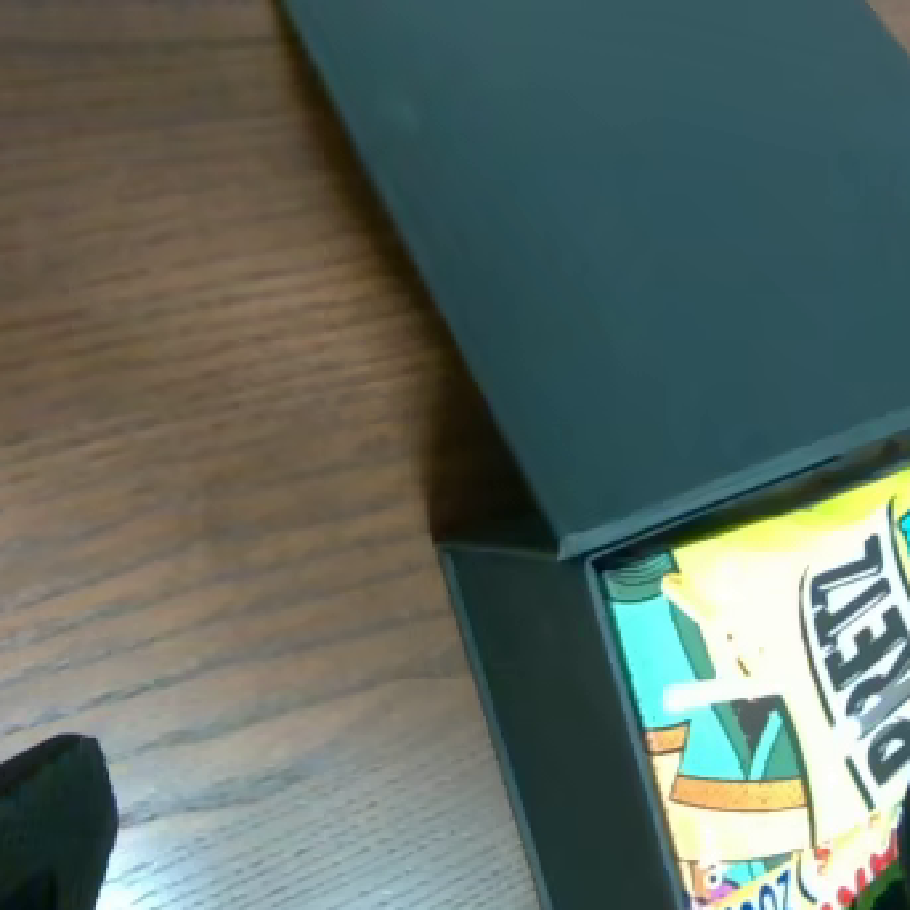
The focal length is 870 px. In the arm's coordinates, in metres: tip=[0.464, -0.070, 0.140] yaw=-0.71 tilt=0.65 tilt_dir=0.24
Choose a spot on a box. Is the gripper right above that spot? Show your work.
Box: pixel (749, 274)
Going straight down, the gripper lands at: (272, 632)
Error right in the picture ≈ 0.105 m
Error up in the picture ≈ 0.093 m
Picture right, in the arm's axes = (cos(yaw), sin(yaw)) = (cos(-0.71), sin(-0.71)) = (0.758, -0.652)
Picture up, in the arm's axes = (-sin(yaw), cos(yaw)) = (0.652, 0.758)
Move = error right × picture right + error up × picture up = 0.105 × (0.758, -0.652) + 0.093 × (0.652, 0.758) = (0.140, 0.002) m
Goal = tip + move = (0.464, -0.070) + (0.140, 0.002) = (0.604, -0.068) m
Distance to move = √(0.140² + 0.002²) = 0.140 m
Lined up (within 0.02 m)? 0.140 ≥ 0.02, so no
